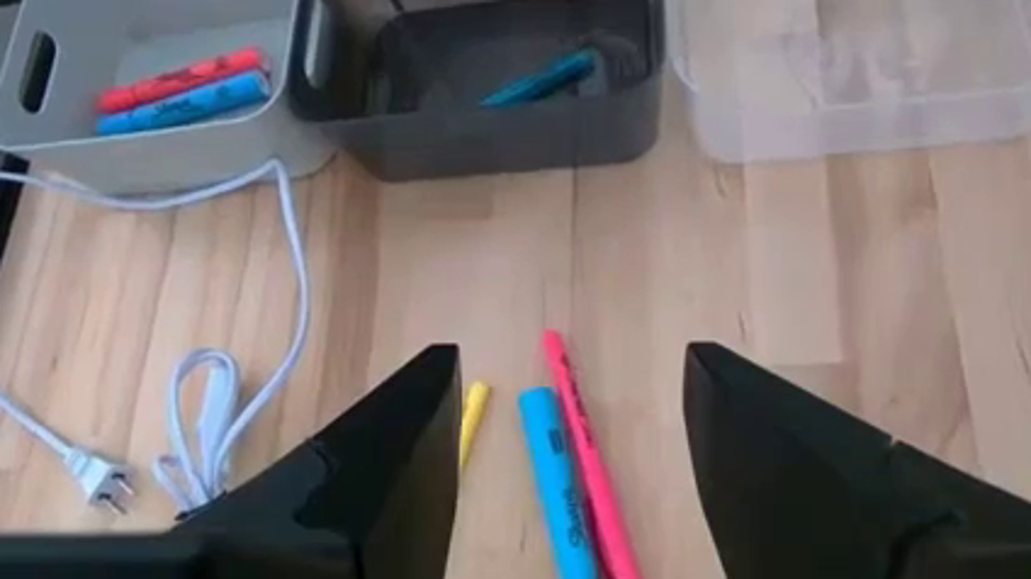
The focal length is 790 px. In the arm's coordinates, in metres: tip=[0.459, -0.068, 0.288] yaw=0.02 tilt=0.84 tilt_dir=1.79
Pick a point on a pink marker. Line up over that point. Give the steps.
Pink marker: pixel (623, 572)
Where the gripper would land: (674, 568)
Error right in the image ≈ -0.021 m
Error up in the image ≈ -0.003 m
Image right, in the arm's axes = (cos(yaw), sin(yaw)) = (cos(0.02), sin(0.02)) = (1.000, 0.020)
Image up, in the arm's axes = (-sin(yaw), cos(yaw)) = (-0.020, 1.000)
Move = error right × image right + error up × image up = -0.021 × (1.000, 0.020) + (-0.003) × (-0.020, 1.000) = (-0.021, -0.003) m
New position = tip + move = (0.459, -0.068) + (-0.021, -0.003) = (0.438, -0.071) m
Length of the move = √((-0.021)² + (-0.003)²) = 0.021 m
Lined up to begin with (within 0.02 m)? 0.021 ≥ 0.02, so no
